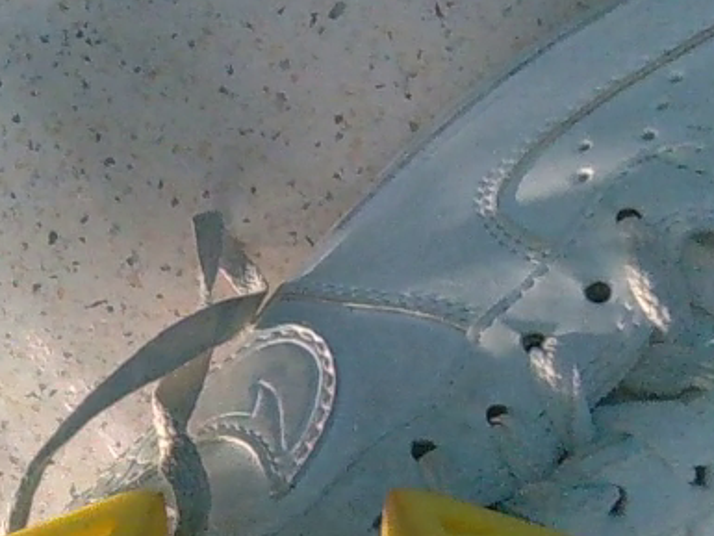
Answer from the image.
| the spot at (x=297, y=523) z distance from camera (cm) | 10.8 |
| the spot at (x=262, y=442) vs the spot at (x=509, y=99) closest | spot at (x=262, y=442) |
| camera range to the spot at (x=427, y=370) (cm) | 12.2 |
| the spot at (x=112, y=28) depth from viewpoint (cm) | 20.6 |
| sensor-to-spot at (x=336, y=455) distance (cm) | 11.6 |
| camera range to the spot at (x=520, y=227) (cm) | 13.3 |
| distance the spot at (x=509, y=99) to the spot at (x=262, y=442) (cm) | 8.6 |
